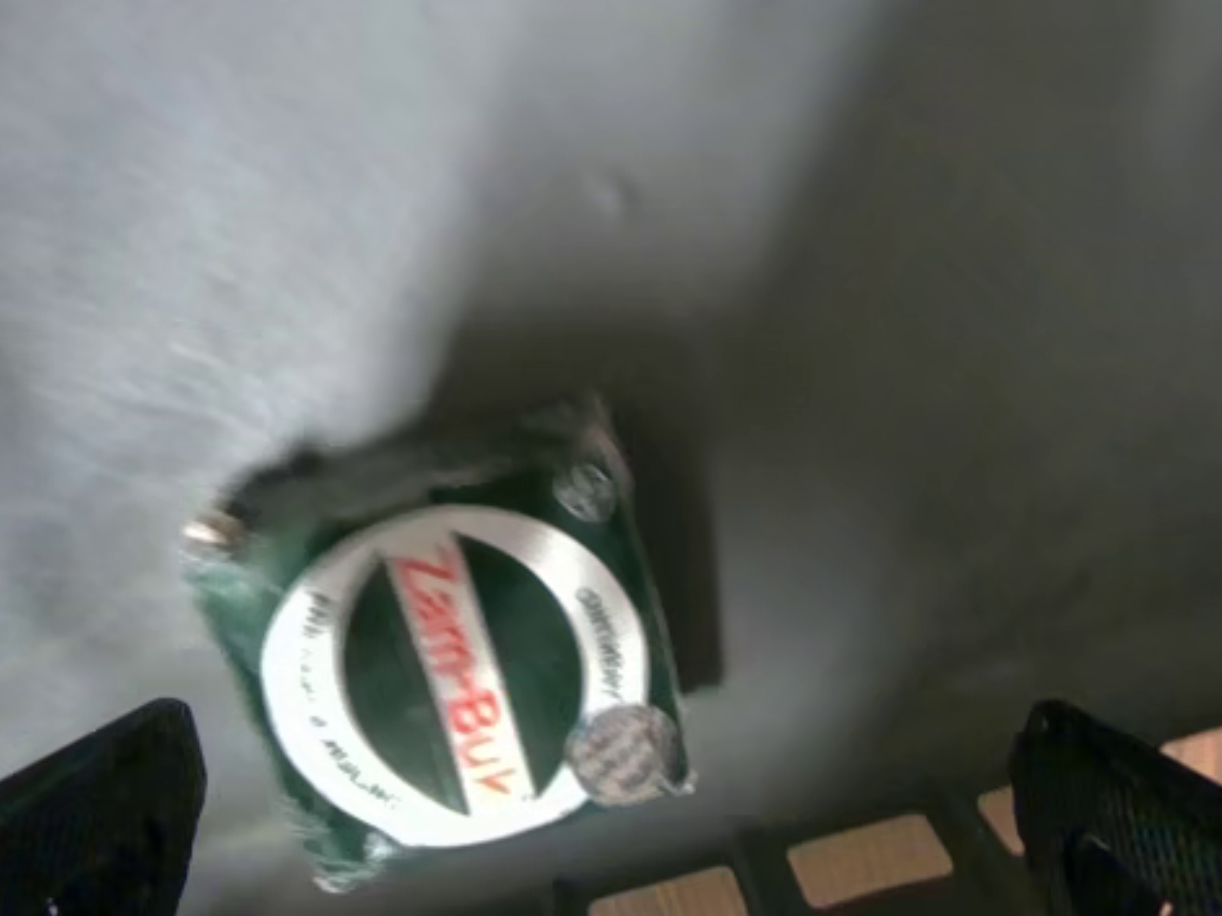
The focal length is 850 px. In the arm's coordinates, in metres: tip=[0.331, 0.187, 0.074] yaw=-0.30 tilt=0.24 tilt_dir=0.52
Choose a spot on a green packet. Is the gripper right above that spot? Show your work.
Green packet: pixel (455, 662)
Where the gripper would land: (559, 632)
Gap right in the image ≈ -0.015 m
Gap up in the image ≈ -0.003 m
Image right, in the arm's axes = (cos(yaw), sin(yaw)) = (cos(-0.30), sin(-0.30)) = (0.955, -0.296)
Image up, in the arm's axes = (-sin(yaw), cos(yaw)) = (0.296, 0.955)
Move = gap right * image right + gap up * image up = -0.015 * (0.955, -0.296) + (-0.003) * (0.296, 0.955) = (-0.015, 0.002) m
Goal = tip + move = (0.331, 0.187) + (-0.015, 0.002) = (0.316, 0.189) m
Length of the move = sqrt((-0.015)^2 + 0.002^2) = 0.015 m
Lined up (within 0.02 m)? 0.015 < 0.02, so yes
